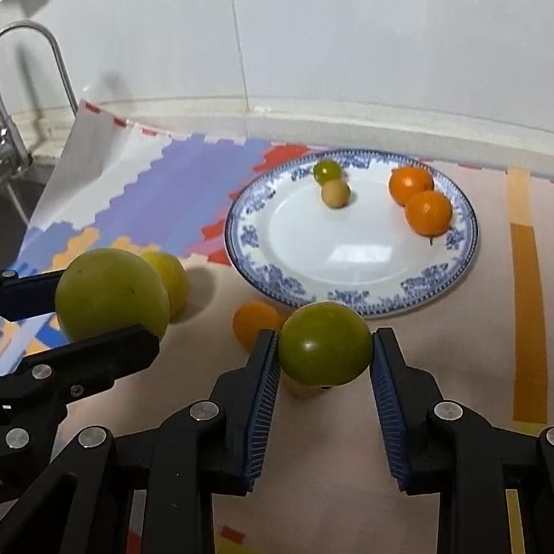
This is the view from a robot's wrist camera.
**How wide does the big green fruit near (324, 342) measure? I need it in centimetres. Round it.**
3 centimetres

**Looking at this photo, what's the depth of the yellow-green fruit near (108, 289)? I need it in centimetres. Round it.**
13 centimetres

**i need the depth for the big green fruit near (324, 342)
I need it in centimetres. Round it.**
10 centimetres

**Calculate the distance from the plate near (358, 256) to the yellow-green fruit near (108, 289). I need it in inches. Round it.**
8 inches

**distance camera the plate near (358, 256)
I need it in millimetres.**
307 millimetres

